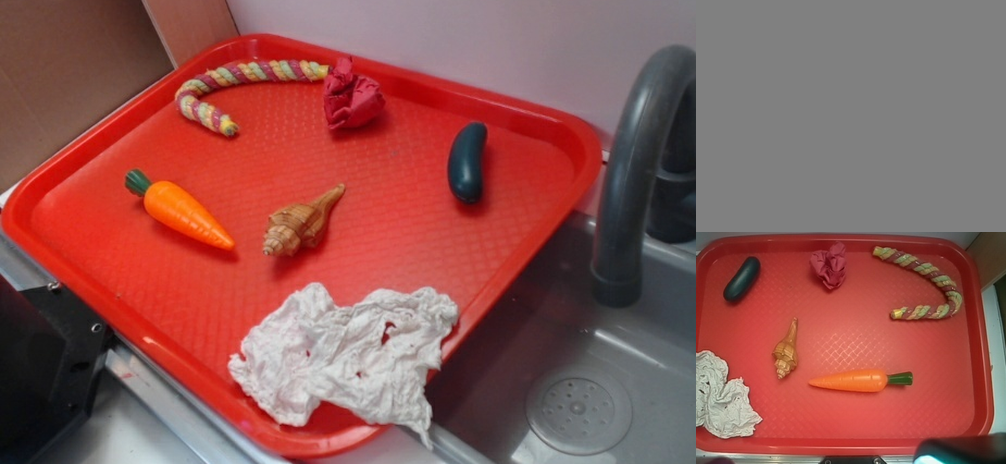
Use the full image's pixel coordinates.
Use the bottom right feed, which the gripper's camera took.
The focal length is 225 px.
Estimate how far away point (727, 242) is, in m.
0.301
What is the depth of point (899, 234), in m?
0.308
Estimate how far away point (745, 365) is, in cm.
29.5
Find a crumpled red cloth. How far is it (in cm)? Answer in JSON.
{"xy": [830, 265], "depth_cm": 28.7}
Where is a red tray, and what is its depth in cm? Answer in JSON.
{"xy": [978, 386], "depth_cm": 29.2}
